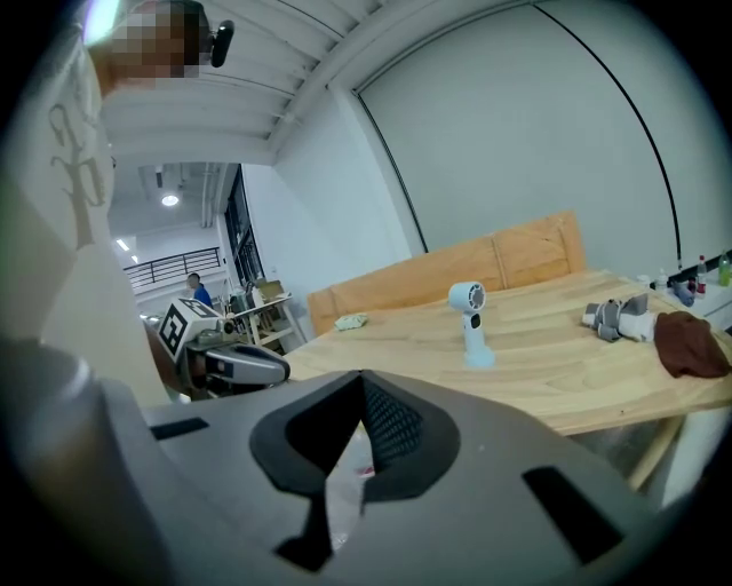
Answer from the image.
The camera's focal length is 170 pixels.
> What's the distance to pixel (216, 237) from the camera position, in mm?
5022 millimeters
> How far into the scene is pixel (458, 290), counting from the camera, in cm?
32.9 centimeters
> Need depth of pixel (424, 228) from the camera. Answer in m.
1.120 meters
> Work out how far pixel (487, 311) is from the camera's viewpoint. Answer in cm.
54.3 centimeters
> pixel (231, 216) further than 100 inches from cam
Yep
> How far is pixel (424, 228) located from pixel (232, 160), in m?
2.129 meters
